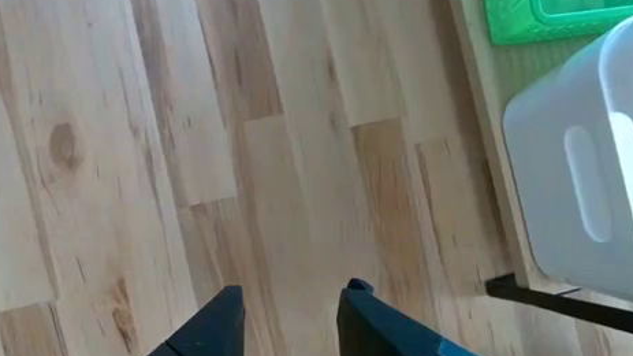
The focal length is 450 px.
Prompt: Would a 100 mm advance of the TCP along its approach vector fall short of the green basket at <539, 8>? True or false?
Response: True.

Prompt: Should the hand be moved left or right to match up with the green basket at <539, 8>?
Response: Right.

